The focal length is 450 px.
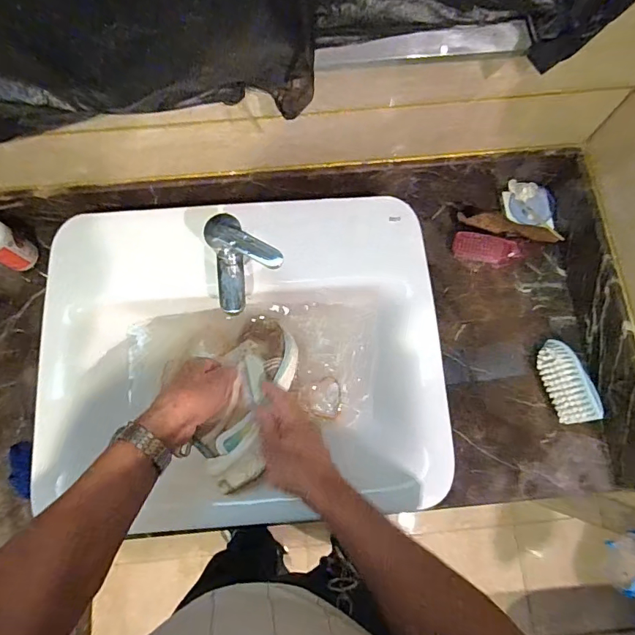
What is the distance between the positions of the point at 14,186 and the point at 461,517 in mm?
1389

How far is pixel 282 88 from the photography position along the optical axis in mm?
484

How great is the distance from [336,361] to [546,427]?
0.347 m

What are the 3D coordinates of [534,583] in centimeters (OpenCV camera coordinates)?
(61.4, 75.2, 126.4)

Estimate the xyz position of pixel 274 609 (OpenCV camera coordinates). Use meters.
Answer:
(-0.035, 0.241, 0.369)

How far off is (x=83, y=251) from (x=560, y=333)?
782mm

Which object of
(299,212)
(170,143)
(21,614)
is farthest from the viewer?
(299,212)

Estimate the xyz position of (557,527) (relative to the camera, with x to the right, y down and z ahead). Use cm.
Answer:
(67.6, 59.1, 125.7)

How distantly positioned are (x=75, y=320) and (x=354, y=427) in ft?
1.457

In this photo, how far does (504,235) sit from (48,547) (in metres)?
0.754

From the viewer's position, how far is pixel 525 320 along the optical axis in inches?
29.39

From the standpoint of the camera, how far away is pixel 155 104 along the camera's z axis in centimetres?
46.5

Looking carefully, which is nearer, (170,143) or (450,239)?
(170,143)

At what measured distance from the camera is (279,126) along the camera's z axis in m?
0.617

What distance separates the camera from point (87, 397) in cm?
65.2

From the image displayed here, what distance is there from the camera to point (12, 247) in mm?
733

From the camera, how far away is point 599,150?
66.6 cm

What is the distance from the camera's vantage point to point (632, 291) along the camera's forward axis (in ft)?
2.077

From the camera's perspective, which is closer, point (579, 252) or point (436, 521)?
point (579, 252)

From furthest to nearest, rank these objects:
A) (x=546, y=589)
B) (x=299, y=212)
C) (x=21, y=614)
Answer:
(x=546, y=589), (x=299, y=212), (x=21, y=614)

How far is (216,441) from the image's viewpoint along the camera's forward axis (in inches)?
21.09

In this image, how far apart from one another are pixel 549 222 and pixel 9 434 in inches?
38.38

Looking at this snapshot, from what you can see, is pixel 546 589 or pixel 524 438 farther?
pixel 546 589
